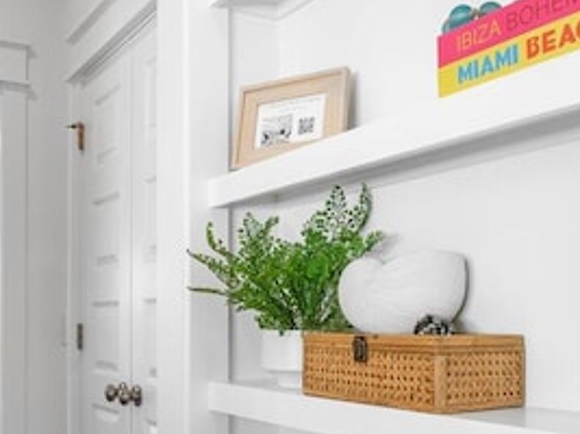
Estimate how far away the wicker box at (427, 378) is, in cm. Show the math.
Endpoints: (302, 372), (525, 373)
Real size ≈ 30.1 cm
Apparent size = √((525 − 302)² + (373 − 372)²) = 223 px
Focal length ≈ 740 px
Depth = focal length × real size / apparent size = 740 × 30.1 / 223 = 99.9 cm
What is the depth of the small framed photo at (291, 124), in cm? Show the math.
Endpoints: (233, 130), (351, 103)
Real size ≈ 21.9 cm
Apparent size = √((351 − 233)² + (130 − 103)²) = 121 px
Depth = focal length × real size / apparent size = 740 × 21.9 / 121 = 133.9 cm
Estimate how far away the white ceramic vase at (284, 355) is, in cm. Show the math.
Endpoints: (286, 330), (286, 388)
Real size ≈ 10.8 cm
Apparent size = 388 − 330 = 58 px
Depth = focal length × real size / apparent size = 740 × 10.8 / 58 = 137.8 cm
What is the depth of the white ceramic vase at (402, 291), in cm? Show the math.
Endpoints: (338, 301), (468, 279)
Real size ≈ 19.2 cm
Apparent size = √((468 − 338)² + (301 − 279)²) = 132 px
Depth = focal length × real size / apparent size = 740 × 19.2 / 132 = 107.6 cm
